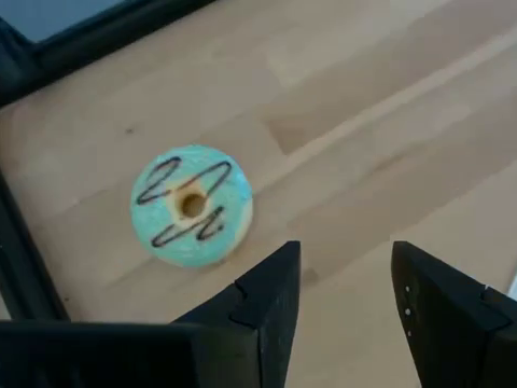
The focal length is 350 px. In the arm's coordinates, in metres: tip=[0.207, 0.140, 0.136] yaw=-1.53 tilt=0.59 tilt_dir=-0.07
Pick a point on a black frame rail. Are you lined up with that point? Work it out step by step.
Black frame rail: pixel (8, 268)
Spot straight below the gripper: (307, 271)
Error right in the picture ≈ -0.200 m
Error up in the picture ≈ 0.001 m
Picture right, in the arm's axes = (cos(yaw), sin(yaw)) = (cos(-1.53), sin(-1.53)) = (0.041, -0.999)
Picture up, in the arm's axes = (-sin(yaw), cos(yaw)) = (0.999, 0.041)
Move = error right × picture right + error up × picture up = -0.200 × (0.041, -0.999) + 0.001 × (0.999, 0.041) = (-0.007, 0.200) m
Target = tip + move = (0.207, 0.140) + (-0.007, 0.200) = (0.200, 0.340) m
Distance to move = √((-0.007)² + 0.200²) = 0.200 m
Lined up (within 0.02 m)? 0.200 ≥ 0.02, so no
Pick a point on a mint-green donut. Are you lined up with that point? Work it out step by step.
Mint-green donut: pixel (192, 205)
Spot straight below the gripper: (307, 271)
Error right in the picture ≈ -0.077 m
Error up in the picture ≈ 0.042 m
Picture right, in the arm's axes = (cos(yaw), sin(yaw)) = (cos(-1.53), sin(-1.53)) = (0.041, -0.999)
Picture up, in the arm's axes = (-sin(yaw), cos(yaw)) = (0.999, 0.041)
Move = error right × picture right + error up × picture up = -0.077 × (0.041, -0.999) + 0.042 × (0.999, 0.041) = (0.039, 0.079) m
Target = tip + move = (0.207, 0.140) + (0.039, 0.079) = (0.246, 0.219) m
Distance to move = √(0.039² + 0.079²) = 0.088 m
Lined up (within 0.02 m)? 0.088 ≥ 0.02, so no
